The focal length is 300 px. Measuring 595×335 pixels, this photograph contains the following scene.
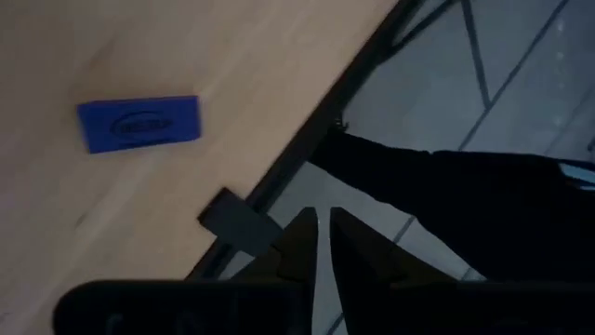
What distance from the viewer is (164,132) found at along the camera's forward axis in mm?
141

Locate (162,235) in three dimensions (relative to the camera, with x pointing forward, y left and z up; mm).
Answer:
(166, 76, -36)

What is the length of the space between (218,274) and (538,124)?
9.789ft

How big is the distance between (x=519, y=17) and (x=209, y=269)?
7.723 ft

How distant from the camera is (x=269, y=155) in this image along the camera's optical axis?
0.19m

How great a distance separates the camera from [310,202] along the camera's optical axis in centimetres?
129.7

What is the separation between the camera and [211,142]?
0.16 m

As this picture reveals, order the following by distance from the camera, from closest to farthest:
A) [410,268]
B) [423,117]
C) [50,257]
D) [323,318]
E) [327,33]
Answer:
[410,268], [50,257], [327,33], [423,117], [323,318]

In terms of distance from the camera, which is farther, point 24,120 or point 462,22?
point 462,22

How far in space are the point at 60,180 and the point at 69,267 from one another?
45mm

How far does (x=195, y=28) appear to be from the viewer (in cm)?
13.8

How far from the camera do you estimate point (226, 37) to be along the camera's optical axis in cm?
14.7

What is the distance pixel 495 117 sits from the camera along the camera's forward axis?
2.00m

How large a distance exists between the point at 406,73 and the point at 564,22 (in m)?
1.51

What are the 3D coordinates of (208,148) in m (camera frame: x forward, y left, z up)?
(0.163, 0.049, 0.012)

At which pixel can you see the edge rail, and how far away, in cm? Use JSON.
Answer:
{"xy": [307, 153], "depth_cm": 20.5}

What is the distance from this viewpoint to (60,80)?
0.12 meters

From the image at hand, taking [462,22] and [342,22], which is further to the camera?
[462,22]
